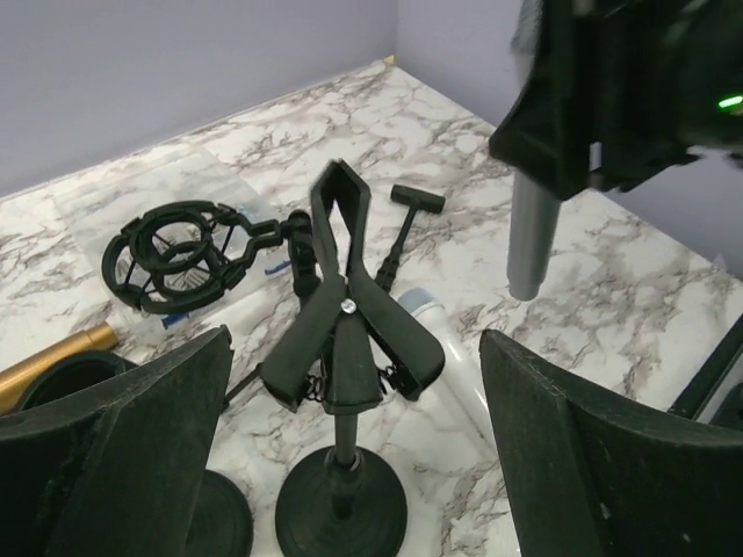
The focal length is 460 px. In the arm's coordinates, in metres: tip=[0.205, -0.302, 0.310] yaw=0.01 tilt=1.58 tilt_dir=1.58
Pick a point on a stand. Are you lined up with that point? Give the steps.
Stand: at (341, 505)
Where the gripper would land if lowered straight down: (355, 341)
Gap right in the picture ≈ 0.001 m
Gap up in the picture ≈ 0.012 m (measured parallel to the ground, though from here the point appears below the landing spot)
Picture right, in the arm's axes = (cos(yaw), sin(yaw)) = (cos(0.01), sin(0.01)) = (1.000, 0.010)
Picture up, in the arm's axes = (-sin(yaw), cos(yaw)) = (-0.010, 1.000)
Move = gap right × picture right + gap up × picture up = 0.001 × (1.000, 0.010) + 0.012 × (-0.010, 1.000) = (0.001, 0.012) m
Goal = tip + move = (0.205, -0.302) + (0.001, 0.012) = (0.206, -0.290) m
Length of the move = √(0.001² + 0.012²) = 0.012 m
Lined up (within 0.02 m)? 0.012 < 0.02, so yes
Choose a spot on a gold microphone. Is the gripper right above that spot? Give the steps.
Gold microphone: at (16, 377)
Where the gripper would land if lowered straight down: (355, 341)
Gap right in the picture ≈ -0.294 m
Gap up in the picture ≈ 0.113 m (measured parallel to the ground, though from here the point appears below the landing spot)
Picture right, in the arm's axes = (cos(yaw), sin(yaw)) = (cos(0.01), sin(0.01)) = (1.000, 0.010)
Picture up, in the arm's axes = (-sin(yaw), cos(yaw)) = (-0.010, 1.000)
Move = gap right × picture right + gap up × picture up = -0.294 × (1.000, 0.010) + 0.113 × (-0.010, 1.000) = (-0.295, 0.110) m
Goal = tip + move = (0.205, -0.302) + (-0.295, 0.110) = (-0.090, -0.192) m
Length of the move = √((-0.295)² + 0.110²) = 0.315 m
Lined up (within 0.02 m)? 0.315 ≥ 0.02, so no
